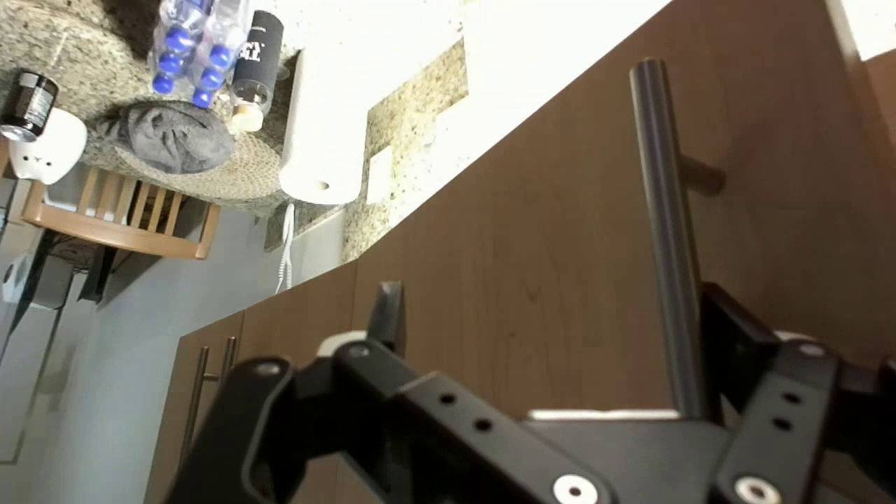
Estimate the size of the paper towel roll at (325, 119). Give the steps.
Physical size ≈ 32.1 cm
Edge pixels: (317, 203), (333, 46)
Apparent size = √((333 - 317)² + (203 - 46)²) = 158 px
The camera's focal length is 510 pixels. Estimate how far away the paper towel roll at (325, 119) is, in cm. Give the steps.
Distance from the camera = focal length · physical size / apparent size = 510 · 32.1 / 158 = 103.6 cm
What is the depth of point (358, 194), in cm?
104.3
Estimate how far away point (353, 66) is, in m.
1.053
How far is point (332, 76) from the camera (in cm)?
102.5
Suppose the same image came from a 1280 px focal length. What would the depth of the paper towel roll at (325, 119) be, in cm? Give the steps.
Distance from the camera = focal length · physical size / apparent size = 1280 · 32.1 / 158 = 260.1 cm
